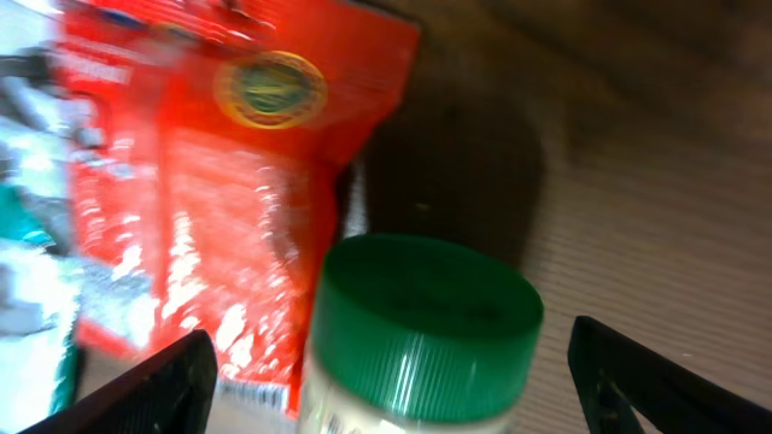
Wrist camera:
L/R of the green lid at [427, 314] w.r.t. gripper: right
